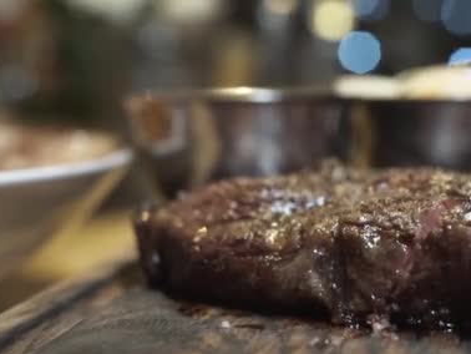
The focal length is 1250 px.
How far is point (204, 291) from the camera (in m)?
0.285
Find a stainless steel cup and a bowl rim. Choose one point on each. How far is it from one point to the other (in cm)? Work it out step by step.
Stainless steel cup: at (236, 132), depth ≈ 35.8 cm
Bowl rim: at (239, 95), depth ≈ 35.6 cm
Difference across the image ≈ 1.1 cm
Depth difference = 35.8 − 35.6 = 0.2 cm
Total distance = √(difference across the image² + depth difference²) = √(1.1² + 0.2²) = 1.1 cm
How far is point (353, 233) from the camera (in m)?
0.267
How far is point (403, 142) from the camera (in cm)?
37.9
